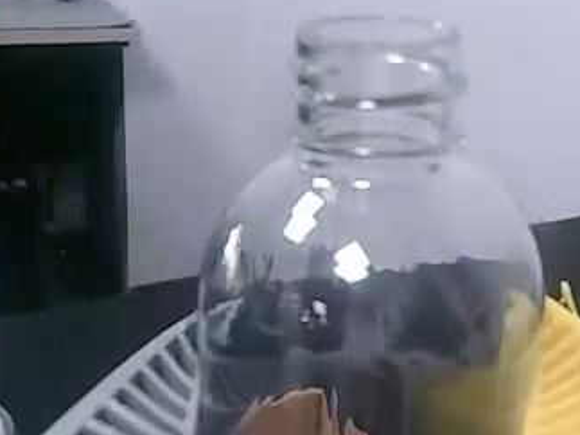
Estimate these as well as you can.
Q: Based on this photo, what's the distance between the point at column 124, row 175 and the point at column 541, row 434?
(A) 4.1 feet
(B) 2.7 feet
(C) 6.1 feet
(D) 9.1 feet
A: C
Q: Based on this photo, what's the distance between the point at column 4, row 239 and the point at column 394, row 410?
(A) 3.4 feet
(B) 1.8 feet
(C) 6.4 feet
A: C
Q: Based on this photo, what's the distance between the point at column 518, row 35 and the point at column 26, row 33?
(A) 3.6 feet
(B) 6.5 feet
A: A
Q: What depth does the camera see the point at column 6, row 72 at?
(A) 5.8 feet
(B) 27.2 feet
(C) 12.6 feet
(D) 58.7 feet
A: A
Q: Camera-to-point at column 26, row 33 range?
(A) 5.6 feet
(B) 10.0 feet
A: A
